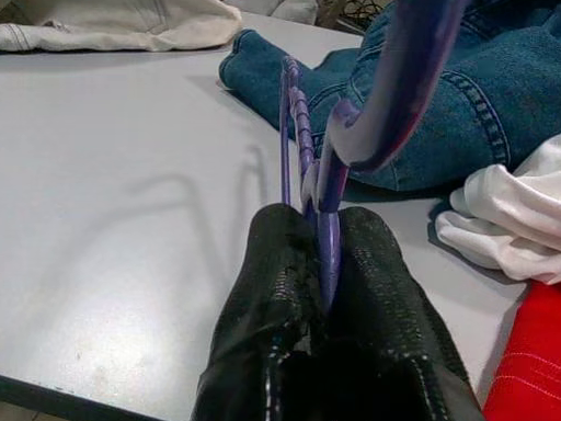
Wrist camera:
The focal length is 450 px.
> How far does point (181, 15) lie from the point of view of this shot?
515 millimetres
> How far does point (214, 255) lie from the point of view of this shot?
217 millimetres
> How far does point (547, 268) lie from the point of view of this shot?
227 millimetres
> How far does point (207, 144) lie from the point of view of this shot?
307 millimetres
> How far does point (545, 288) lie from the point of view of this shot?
227 millimetres
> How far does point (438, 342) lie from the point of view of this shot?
61 millimetres
